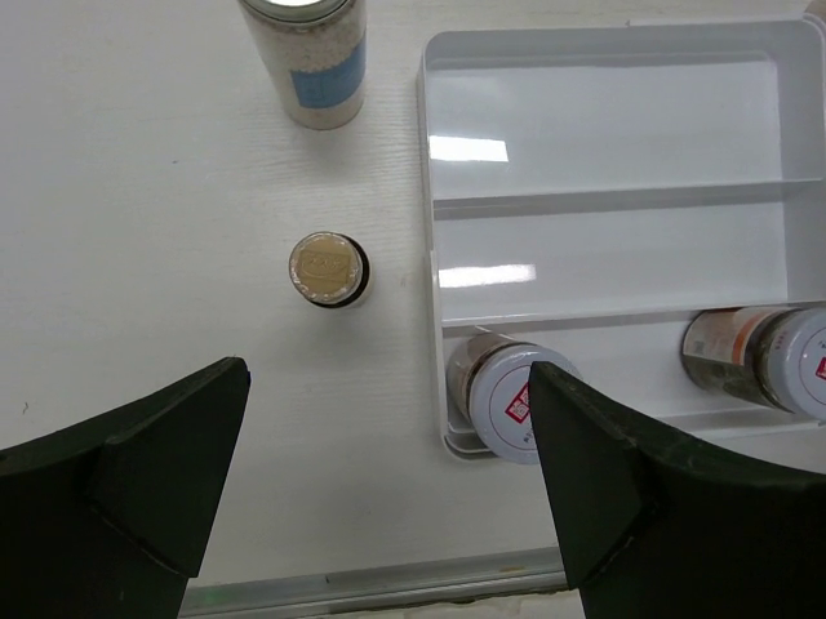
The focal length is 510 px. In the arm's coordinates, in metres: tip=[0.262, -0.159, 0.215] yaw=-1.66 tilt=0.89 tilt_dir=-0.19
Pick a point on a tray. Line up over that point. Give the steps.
Tray: pixel (605, 192)
Spot straight below the gripper: (362, 336)
Gap right in the picture ≈ 0.168 m
Gap up in the picture ≈ 0.101 m
Picture right, in the arm's axes = (cos(yaw), sin(yaw)) = (cos(-1.66), sin(-1.66)) = (-0.089, -0.996)
Picture up, in the arm's axes = (-sin(yaw), cos(yaw)) = (0.996, -0.089)
Move = gap right × picture right + gap up × picture up = 0.168 × (-0.089, -0.996) + 0.101 × (0.996, -0.089) = (0.086, -0.176) m
Target = tip + move = (0.262, -0.159) + (0.086, -0.176) = (0.348, -0.335) m
Length of the move = √(0.086² + (-0.176)²) = 0.196 m
Lined up already (within 0.02 m)? 0.196 ≥ 0.02, so no
